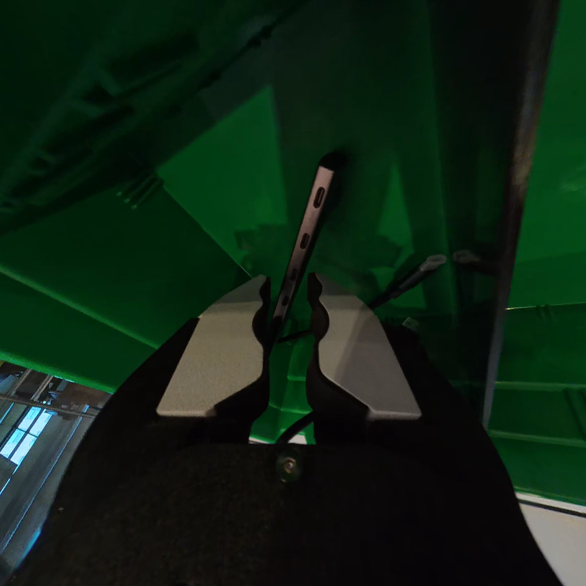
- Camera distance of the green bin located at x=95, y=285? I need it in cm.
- ~10.6 cm.
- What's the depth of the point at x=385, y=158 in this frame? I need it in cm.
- ~10.4 cm.
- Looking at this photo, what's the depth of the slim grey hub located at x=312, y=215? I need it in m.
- ~0.105 m.
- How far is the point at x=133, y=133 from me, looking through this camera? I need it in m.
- ~0.102 m.
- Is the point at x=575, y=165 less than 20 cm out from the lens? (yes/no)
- Yes.
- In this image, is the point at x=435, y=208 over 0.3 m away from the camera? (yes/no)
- No.
